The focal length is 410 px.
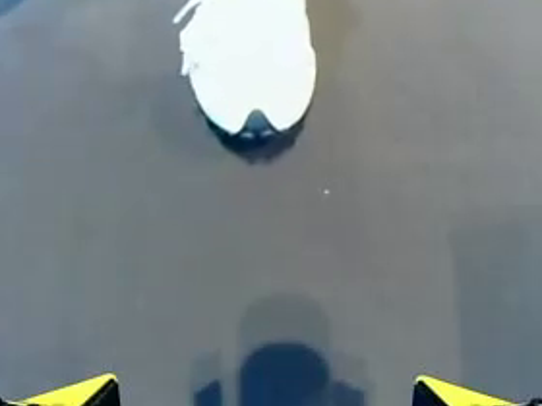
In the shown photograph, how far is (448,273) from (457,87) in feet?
0.580

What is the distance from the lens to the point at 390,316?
293 millimetres

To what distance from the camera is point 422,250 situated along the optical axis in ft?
1.006

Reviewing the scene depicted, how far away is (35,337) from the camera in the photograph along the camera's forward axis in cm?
29.8

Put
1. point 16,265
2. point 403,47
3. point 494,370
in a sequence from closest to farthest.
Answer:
point 494,370 < point 16,265 < point 403,47

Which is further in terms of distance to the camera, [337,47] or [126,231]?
[337,47]

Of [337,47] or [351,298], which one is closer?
[351,298]

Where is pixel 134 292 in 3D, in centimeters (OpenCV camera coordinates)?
(-10.9, 7.1, 30.7)

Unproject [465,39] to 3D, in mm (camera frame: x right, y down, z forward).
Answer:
(201, -173, 366)

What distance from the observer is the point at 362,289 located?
30.0cm

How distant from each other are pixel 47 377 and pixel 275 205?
24.7cm

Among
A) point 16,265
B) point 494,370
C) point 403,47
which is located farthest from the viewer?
point 403,47

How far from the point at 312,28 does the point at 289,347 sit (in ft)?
0.960

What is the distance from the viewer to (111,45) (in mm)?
379

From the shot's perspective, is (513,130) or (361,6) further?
(361,6)

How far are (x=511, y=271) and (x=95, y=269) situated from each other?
350 millimetres

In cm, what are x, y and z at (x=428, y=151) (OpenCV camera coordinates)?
(13.5, -4.6, 33.1)

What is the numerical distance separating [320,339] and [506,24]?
39.1 cm

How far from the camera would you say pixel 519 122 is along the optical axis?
33.7 centimetres

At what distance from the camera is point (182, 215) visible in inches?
12.72

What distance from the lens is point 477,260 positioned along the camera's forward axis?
0.302 meters

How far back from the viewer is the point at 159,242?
31.8cm

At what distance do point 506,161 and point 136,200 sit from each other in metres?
0.328
